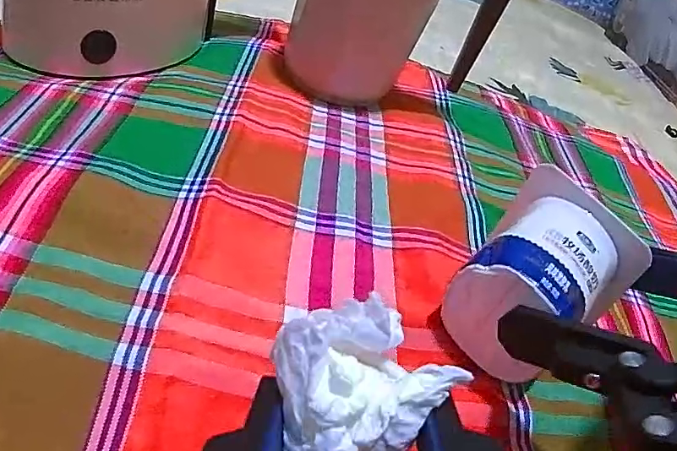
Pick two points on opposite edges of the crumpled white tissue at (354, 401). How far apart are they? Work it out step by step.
Physical size ≈ 3.6 cm
Edges: (277, 334), (407, 447)
Apparent size = √((407 − 277)² + (447 − 334)²) = 172 px
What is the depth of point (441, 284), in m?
0.22
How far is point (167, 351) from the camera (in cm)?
15.5
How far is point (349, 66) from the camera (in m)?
0.29
